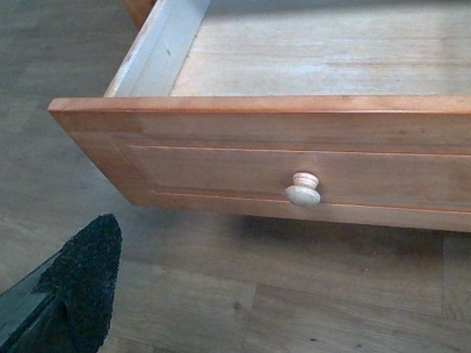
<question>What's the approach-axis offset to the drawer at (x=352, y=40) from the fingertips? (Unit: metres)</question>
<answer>Only counting the approach direction, the drawer at (x=352, y=40) is forward of the fingertip plane by 0.367 meters.</answer>
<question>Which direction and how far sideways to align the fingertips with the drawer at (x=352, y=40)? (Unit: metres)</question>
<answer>The sideways correction needed to align the end effector with the drawer at (x=352, y=40) is 0.084 meters right.</answer>
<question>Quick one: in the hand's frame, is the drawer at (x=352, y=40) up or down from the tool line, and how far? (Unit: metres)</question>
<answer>The TCP, moving up or down in gripper coordinates to center on the drawer at (x=352, y=40), needs to go 0.086 meters down.</answer>
